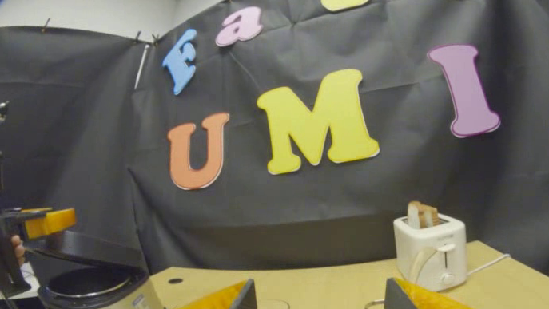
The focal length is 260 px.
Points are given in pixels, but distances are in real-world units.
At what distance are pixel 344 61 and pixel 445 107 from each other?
347 millimetres

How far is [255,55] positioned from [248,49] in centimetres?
5.8

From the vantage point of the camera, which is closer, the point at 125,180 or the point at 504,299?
the point at 504,299

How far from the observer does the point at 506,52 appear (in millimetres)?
495

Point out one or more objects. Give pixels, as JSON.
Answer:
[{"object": "lid", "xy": [86, 247]}, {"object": "white toaster", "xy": [434, 252]}, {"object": "cooker", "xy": [98, 292]}]

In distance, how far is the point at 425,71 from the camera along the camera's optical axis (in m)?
0.626

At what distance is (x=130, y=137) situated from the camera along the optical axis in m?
1.229

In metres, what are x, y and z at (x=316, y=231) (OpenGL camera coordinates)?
(0.125, -0.262, -0.751)

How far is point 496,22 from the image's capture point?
1.629 feet

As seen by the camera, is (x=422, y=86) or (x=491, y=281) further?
(x=422, y=86)

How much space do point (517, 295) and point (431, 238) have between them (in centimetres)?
23.5

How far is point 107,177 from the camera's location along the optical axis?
102.3 centimetres

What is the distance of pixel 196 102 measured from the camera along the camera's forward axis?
1078 mm

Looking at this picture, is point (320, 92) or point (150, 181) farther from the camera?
point (150, 181)

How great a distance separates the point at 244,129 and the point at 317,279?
0.608 m

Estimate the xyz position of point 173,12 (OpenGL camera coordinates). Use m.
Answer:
(-0.853, 1.312, -1.708)

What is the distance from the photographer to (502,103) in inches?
20.33

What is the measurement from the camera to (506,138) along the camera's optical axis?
20.30 inches
